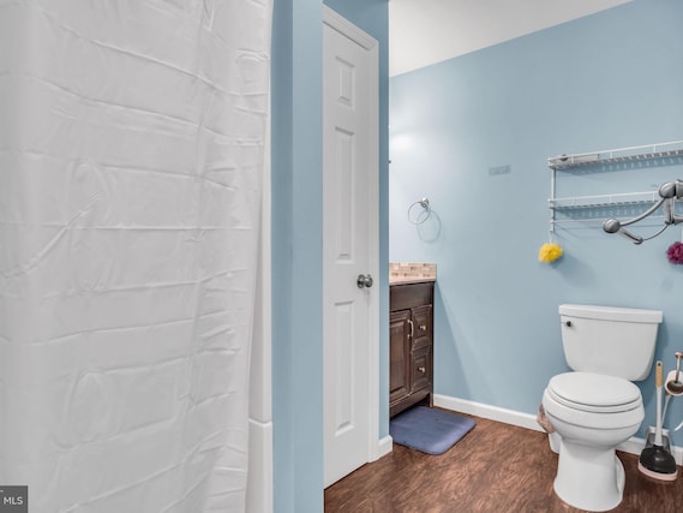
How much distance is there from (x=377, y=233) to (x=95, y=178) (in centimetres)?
176

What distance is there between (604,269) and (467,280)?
2.54 ft

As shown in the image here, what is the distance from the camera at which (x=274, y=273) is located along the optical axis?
754 mm

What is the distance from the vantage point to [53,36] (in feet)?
1.36

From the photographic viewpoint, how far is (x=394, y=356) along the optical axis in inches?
97.6

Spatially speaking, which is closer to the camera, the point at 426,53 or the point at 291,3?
the point at 291,3

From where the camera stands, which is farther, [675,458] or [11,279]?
[675,458]

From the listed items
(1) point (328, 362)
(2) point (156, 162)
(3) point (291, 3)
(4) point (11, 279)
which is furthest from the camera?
(1) point (328, 362)

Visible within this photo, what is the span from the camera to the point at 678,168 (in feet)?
7.01

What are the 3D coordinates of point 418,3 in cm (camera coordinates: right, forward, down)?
(42, 228, -139)

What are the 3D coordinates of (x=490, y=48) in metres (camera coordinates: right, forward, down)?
(0.96, 2.71, -1.34)

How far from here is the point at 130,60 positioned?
475mm

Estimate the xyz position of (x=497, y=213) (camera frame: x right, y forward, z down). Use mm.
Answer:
(999, 2687, -277)

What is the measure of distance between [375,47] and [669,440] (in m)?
2.47

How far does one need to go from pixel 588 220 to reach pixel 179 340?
245cm

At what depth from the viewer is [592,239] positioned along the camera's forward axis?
2365mm

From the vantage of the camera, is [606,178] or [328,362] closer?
[328,362]

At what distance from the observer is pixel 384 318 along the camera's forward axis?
222cm

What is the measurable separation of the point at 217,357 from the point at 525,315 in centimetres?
240

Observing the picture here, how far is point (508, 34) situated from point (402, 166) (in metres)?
1.04

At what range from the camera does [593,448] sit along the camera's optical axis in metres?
1.79

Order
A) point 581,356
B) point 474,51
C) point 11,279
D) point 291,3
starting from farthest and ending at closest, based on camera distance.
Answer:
point 474,51, point 581,356, point 291,3, point 11,279

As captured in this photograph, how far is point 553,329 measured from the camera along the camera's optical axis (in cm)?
249
